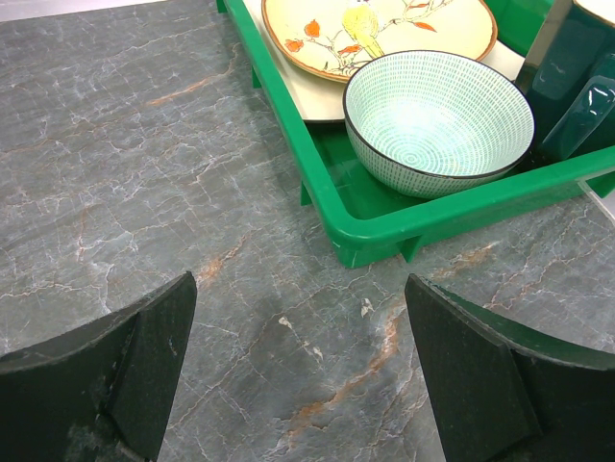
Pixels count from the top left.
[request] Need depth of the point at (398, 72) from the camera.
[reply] Around 24.9 centimeters
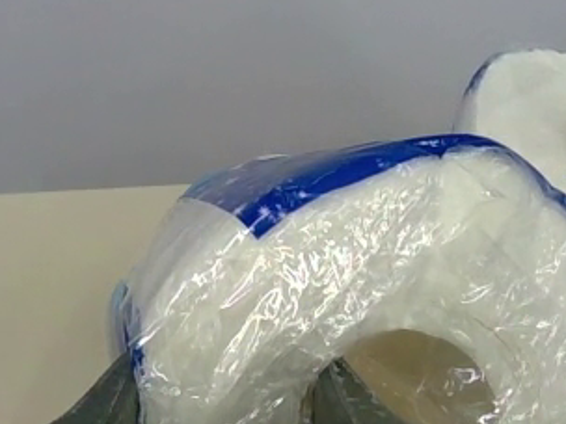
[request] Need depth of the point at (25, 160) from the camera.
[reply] Around 60.2 centimeters
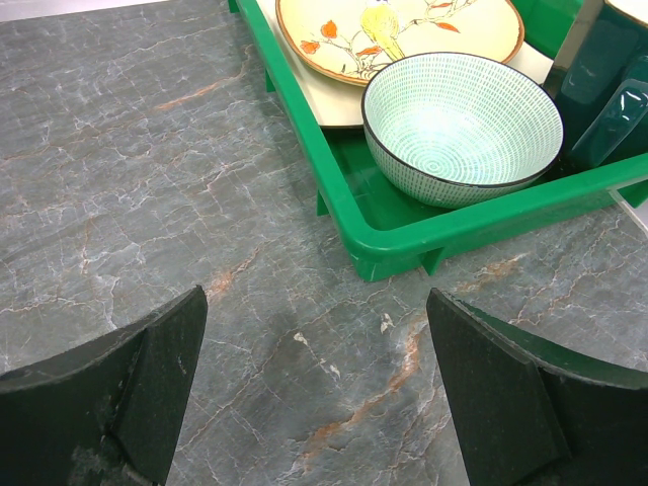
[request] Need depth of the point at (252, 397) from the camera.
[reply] Around 19.6 centimeters
